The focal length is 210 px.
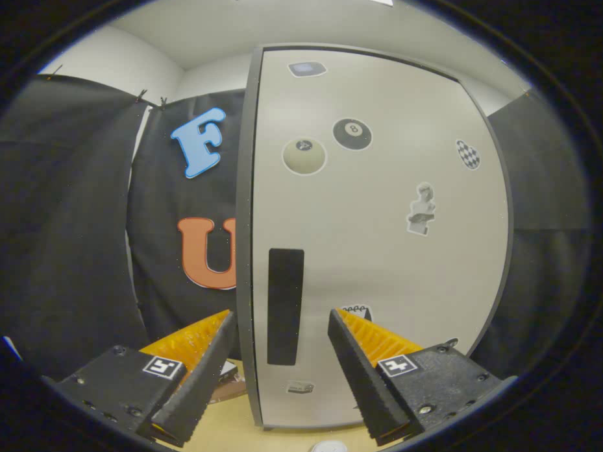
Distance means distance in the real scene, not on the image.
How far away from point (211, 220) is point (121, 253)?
1.822 feet

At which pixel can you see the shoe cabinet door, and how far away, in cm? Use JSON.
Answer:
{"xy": [386, 254], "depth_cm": 23.1}

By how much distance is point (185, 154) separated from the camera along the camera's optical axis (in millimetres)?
818

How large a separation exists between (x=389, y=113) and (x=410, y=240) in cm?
20.3

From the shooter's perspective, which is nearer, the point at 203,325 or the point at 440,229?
the point at 203,325

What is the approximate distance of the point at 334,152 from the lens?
239 mm

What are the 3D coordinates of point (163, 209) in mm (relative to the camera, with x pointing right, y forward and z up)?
(-646, 828, 94)

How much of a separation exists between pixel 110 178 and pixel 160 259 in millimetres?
547

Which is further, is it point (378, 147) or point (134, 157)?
point (134, 157)

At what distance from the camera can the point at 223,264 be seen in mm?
826

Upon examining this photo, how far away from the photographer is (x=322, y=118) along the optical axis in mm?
241

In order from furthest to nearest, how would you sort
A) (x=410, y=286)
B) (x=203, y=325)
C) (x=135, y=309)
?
1. (x=135, y=309)
2. (x=410, y=286)
3. (x=203, y=325)

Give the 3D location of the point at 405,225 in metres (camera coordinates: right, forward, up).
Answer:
(0.126, 0.231, 0.002)

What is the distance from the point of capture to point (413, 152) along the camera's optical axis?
23.3 centimetres

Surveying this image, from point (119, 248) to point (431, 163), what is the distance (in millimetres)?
1215

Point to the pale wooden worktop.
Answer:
[230,423]

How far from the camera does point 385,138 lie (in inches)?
9.28

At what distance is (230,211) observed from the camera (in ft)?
2.710

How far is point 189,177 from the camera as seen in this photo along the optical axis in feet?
2.701
